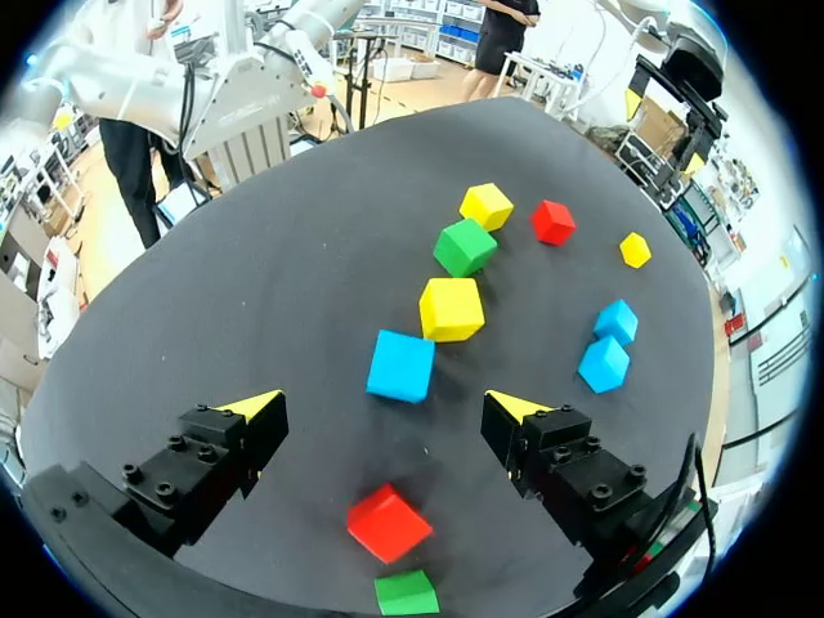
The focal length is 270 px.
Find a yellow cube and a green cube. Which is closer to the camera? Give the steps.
Yellow cube: pixel (451, 301), depth: about 15.0 cm
Green cube: pixel (465, 247), depth: about 17.3 cm
Comparison: 15.0 < 17.3
Closer to the camera: yellow cube
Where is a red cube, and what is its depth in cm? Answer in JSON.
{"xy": [554, 224], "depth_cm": 20.8}
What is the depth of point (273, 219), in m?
0.203
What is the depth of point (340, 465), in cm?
12.9
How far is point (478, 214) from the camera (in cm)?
20.6
